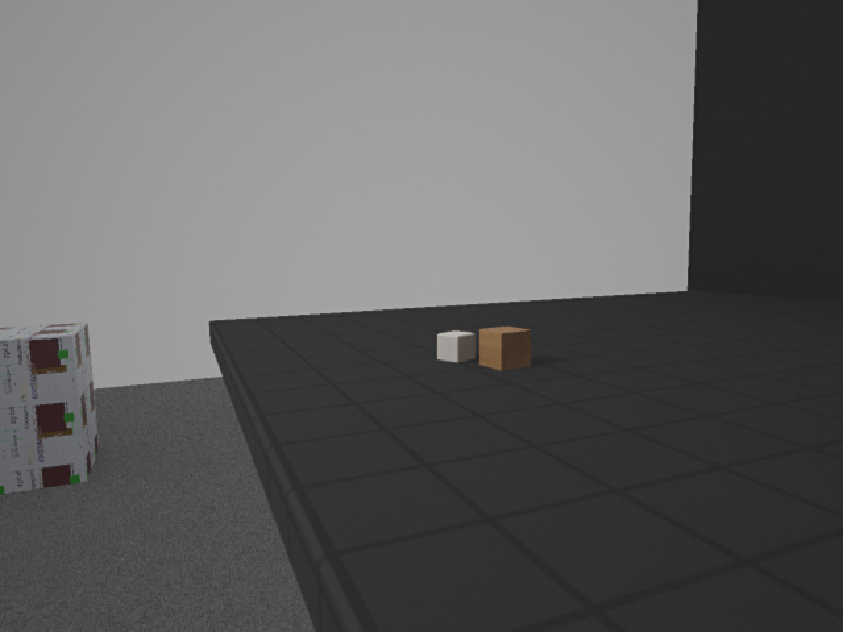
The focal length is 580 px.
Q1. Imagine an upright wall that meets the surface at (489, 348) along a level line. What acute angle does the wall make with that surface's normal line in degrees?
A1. approximately 90°

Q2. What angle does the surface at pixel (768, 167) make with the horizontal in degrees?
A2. approximately 90°

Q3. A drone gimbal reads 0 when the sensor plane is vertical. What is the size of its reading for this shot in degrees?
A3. approximately 7°

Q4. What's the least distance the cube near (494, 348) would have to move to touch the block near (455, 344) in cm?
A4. approximately 1.4 cm

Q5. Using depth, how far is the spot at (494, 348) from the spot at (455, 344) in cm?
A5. approximately 3.4 cm

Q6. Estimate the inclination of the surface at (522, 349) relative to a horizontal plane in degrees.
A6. approximately 90°

